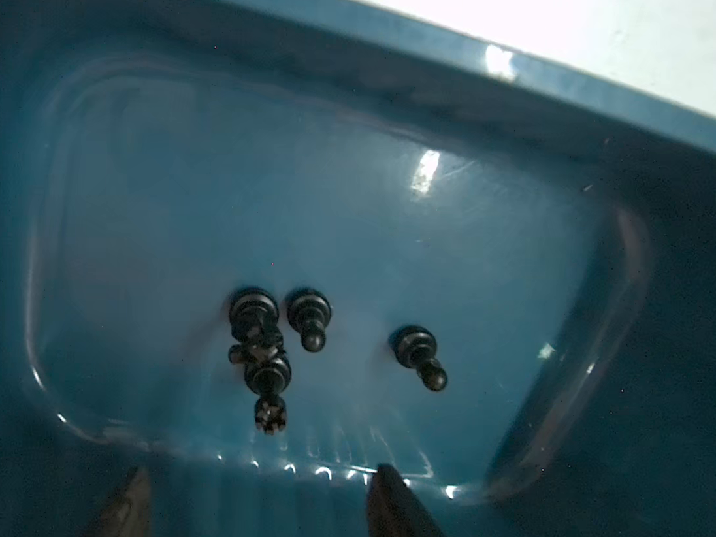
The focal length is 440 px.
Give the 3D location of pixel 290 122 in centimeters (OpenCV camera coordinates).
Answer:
(-2.2, -4.3, 13.6)

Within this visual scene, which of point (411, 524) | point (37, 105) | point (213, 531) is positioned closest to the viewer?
point (411, 524)

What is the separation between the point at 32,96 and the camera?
0.107 metres

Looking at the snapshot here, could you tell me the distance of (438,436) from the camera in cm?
20.0

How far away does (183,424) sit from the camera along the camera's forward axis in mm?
166

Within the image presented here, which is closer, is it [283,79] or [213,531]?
[283,79]

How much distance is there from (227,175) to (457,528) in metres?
0.162

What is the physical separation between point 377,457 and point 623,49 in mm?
164

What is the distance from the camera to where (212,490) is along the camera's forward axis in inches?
6.39

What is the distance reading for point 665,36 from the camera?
0.535ft

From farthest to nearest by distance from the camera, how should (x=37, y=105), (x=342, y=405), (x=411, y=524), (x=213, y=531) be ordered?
1. (x=342, y=405)
2. (x=213, y=531)
3. (x=37, y=105)
4. (x=411, y=524)

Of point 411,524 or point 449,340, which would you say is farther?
point 449,340

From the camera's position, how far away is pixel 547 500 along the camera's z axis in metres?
0.208

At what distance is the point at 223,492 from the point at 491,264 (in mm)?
128

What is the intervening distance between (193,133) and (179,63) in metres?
0.020

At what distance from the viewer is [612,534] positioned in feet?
0.616

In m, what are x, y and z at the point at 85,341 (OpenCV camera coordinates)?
(-0.100, 0.026, 0.144)

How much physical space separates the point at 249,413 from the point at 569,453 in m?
0.130

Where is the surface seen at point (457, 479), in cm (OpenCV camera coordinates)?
(4.0, 8.5, 21.0)

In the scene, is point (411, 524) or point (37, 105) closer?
point (411, 524)

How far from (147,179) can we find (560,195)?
0.141 metres

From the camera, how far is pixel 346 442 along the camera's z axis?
189 millimetres

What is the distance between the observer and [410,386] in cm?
18.7
